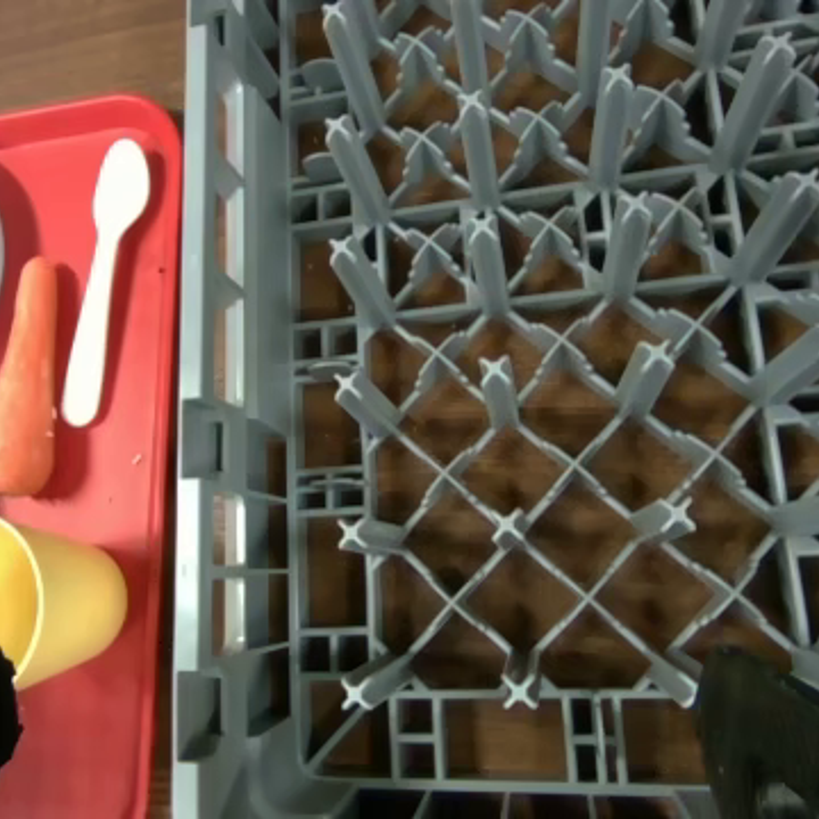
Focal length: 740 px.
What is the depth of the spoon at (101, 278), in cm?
40.7
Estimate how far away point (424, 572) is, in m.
0.32
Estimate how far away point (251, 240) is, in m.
0.33
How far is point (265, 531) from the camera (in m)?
0.32
